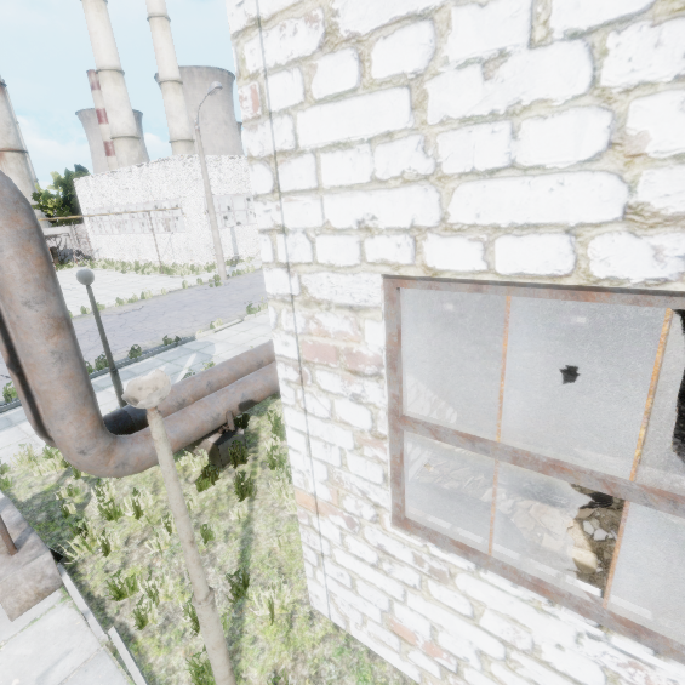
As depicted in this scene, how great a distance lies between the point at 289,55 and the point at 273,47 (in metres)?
0.14

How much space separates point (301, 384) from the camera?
3341 mm

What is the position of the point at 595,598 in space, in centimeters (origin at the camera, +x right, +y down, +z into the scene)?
(161, 163, 257)

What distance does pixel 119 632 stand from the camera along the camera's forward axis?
4354 mm

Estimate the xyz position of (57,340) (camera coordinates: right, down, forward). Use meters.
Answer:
(-3.36, -0.03, 4.46)

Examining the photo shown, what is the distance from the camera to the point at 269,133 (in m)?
2.65

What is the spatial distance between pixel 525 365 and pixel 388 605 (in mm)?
6877

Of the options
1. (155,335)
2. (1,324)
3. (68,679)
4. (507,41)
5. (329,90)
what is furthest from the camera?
(155,335)

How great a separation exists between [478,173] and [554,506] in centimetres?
389

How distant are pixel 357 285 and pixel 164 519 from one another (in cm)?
528

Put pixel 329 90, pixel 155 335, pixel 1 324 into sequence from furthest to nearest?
pixel 155 335, pixel 1 324, pixel 329 90

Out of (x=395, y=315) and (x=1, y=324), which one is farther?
(x=1, y=324)

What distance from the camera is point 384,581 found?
3.56 m

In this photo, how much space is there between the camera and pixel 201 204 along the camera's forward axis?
2810cm

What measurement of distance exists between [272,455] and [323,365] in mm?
4106

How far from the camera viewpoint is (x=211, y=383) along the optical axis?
7651mm

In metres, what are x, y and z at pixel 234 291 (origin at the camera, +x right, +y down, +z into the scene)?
(-5.86, -2.79, 20.76)

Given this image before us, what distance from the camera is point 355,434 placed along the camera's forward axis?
3151 mm

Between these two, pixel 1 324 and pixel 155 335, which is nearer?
pixel 1 324

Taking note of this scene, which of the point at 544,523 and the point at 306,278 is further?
the point at 544,523

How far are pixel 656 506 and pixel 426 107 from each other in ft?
7.84

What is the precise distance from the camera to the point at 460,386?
690 centimetres

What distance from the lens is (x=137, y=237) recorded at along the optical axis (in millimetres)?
32936
